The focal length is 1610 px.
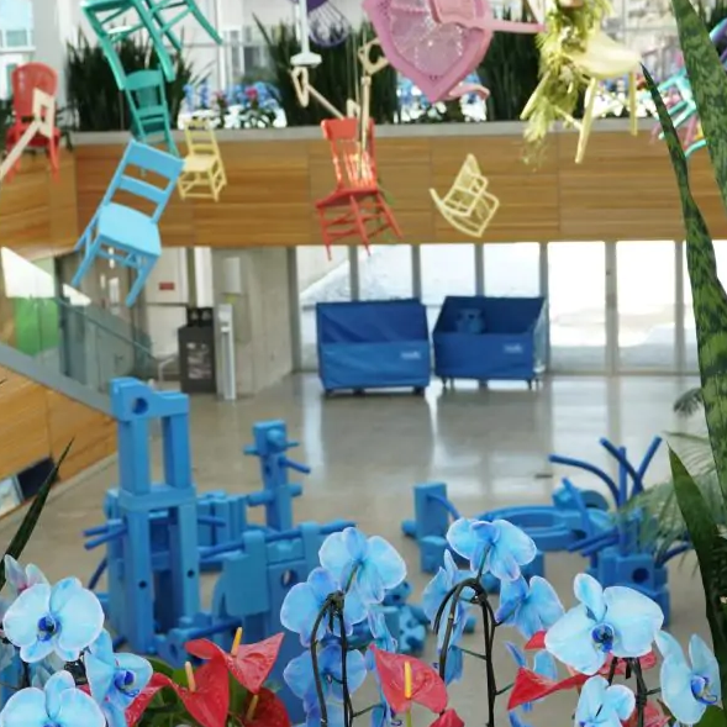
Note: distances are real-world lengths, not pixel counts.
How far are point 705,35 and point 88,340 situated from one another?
1058 cm

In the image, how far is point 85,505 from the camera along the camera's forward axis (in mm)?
11703

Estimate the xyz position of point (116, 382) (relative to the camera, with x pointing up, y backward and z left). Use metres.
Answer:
(-0.09, -7.82, 1.20)

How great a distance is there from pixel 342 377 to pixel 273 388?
1.01 meters

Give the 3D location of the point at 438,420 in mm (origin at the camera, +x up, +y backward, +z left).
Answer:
(-498, -14086, -660)

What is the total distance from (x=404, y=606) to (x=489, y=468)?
3946 mm

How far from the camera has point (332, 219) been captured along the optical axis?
1438 centimetres

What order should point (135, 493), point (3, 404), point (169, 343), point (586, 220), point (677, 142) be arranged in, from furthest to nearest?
point (169, 343) > point (586, 220) > point (3, 404) > point (135, 493) > point (677, 142)

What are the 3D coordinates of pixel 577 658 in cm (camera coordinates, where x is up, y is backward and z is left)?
(-24, -133, -18)

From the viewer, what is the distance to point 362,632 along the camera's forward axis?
5.46ft

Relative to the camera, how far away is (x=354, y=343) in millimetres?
15315

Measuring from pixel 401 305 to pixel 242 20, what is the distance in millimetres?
3355

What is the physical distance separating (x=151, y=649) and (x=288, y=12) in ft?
31.0

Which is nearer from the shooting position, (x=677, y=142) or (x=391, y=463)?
(x=677, y=142)

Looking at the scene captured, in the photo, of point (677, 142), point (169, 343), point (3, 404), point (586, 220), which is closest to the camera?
point (677, 142)

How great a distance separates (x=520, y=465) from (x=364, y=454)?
131 centimetres

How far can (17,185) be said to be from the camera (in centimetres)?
1330

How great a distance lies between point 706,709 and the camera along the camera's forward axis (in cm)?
155

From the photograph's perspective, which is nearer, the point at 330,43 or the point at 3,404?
the point at 3,404

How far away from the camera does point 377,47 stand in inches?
546

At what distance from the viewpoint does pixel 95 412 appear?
1281cm

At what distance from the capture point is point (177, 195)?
14696mm
